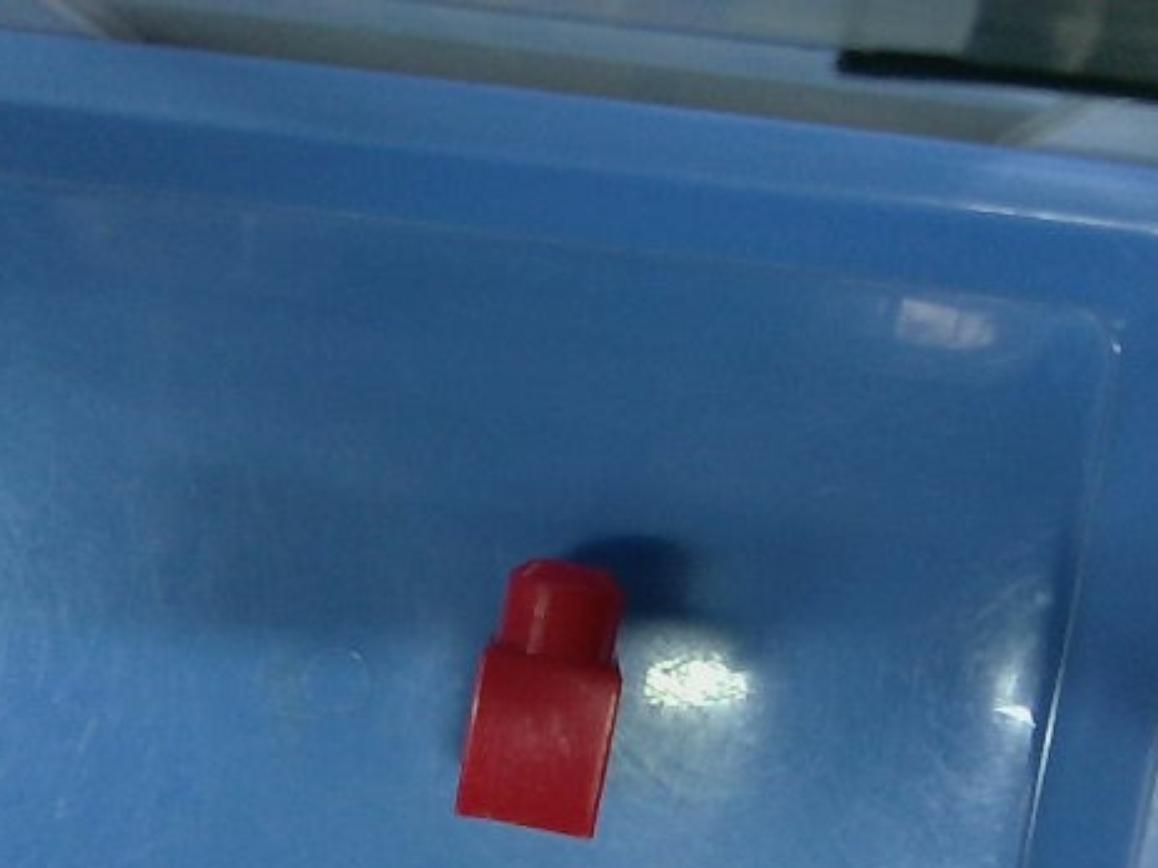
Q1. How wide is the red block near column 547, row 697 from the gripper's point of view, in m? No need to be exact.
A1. 0.03 meters

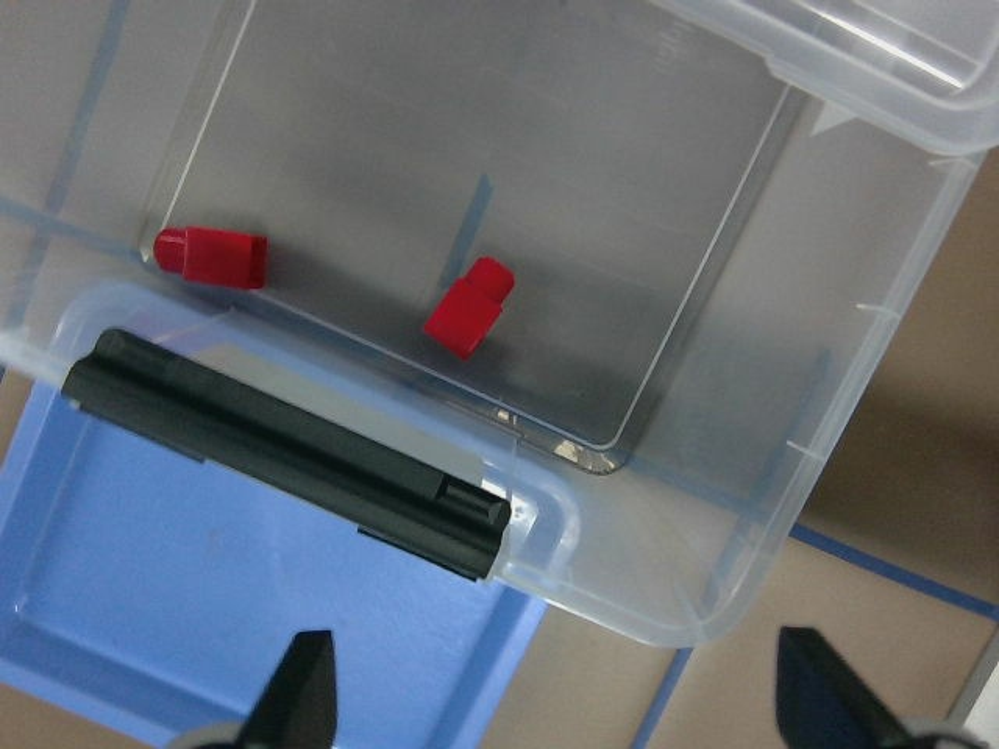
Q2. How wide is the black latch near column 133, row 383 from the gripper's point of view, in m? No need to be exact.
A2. 0.03 meters

